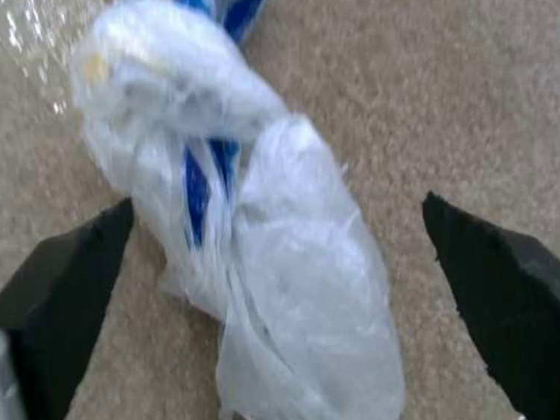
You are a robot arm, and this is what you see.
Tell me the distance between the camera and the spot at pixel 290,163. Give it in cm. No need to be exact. roughly 11 centimetres
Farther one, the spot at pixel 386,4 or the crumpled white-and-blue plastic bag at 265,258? the spot at pixel 386,4
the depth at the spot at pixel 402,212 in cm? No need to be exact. roughly 17 centimetres
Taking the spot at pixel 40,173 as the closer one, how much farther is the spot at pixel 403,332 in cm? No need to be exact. roughly 3 centimetres
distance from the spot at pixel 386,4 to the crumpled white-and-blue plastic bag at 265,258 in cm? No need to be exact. roughly 13 centimetres
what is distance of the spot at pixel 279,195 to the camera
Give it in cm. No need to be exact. roughly 11 centimetres
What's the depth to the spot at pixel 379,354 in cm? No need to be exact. roughly 11 centimetres
